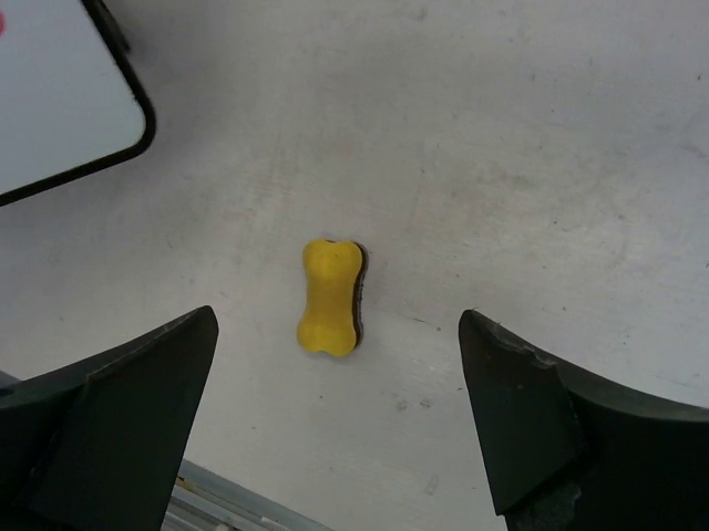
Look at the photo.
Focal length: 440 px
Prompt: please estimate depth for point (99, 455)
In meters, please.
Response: 0.082 m.

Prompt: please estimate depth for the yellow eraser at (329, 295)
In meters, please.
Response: 0.273 m.

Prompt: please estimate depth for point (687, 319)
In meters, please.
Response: 0.231 m.

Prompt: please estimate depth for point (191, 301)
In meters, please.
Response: 0.327 m.

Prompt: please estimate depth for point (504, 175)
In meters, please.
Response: 0.258 m.

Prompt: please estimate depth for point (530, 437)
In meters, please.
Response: 0.090 m.

